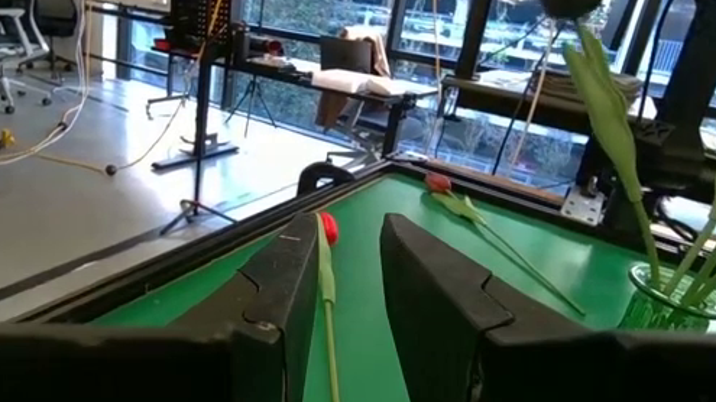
Q: What's the camera depth reading for the green stem located at column 684, row 269? In m, please.
A: 0.274 metres
Q: how to center the jaws on the green stem located at column 684, row 269? left or right, up or down, how much
In m, please.
A: right 0.212 metres, then down 0.103 metres
